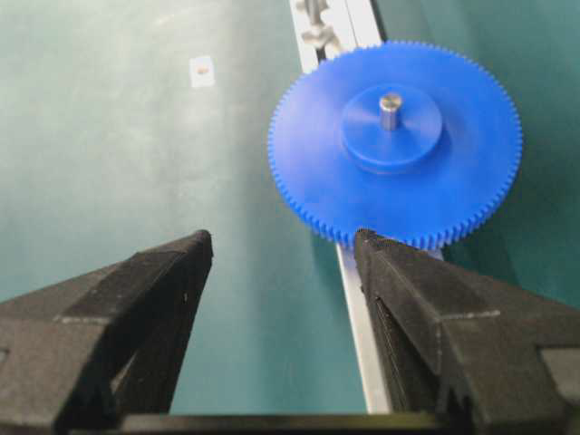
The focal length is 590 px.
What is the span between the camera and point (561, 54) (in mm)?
414

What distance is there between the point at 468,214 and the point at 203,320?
0.170m

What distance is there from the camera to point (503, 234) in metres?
0.360

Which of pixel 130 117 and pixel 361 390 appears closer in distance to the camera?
pixel 361 390

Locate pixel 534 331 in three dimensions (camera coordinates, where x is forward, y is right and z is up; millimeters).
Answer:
(87, 37, -16)

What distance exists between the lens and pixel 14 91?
19.14 inches

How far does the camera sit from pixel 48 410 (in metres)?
0.078

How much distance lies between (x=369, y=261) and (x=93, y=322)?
8.5 cm

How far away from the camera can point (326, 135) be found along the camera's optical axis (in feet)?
1.143

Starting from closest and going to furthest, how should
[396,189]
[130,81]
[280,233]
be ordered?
[396,189] → [280,233] → [130,81]

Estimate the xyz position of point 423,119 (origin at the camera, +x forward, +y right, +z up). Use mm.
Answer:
(333, 78, 61)

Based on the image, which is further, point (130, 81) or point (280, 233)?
point (130, 81)

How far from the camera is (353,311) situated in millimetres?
344

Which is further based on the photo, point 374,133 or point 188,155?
point 188,155

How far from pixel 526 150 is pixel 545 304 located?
31.3 centimetres

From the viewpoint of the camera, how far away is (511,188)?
373 millimetres

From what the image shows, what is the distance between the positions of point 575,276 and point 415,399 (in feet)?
0.859

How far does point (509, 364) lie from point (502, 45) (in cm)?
39.7

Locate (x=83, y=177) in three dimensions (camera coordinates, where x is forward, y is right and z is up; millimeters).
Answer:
(433, -149, 36)

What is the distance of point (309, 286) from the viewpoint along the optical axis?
365 mm

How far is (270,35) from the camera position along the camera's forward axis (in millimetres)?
468

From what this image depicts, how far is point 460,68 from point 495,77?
75 millimetres

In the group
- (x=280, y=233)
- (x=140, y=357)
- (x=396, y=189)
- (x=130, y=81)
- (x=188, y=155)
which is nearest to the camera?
(x=140, y=357)
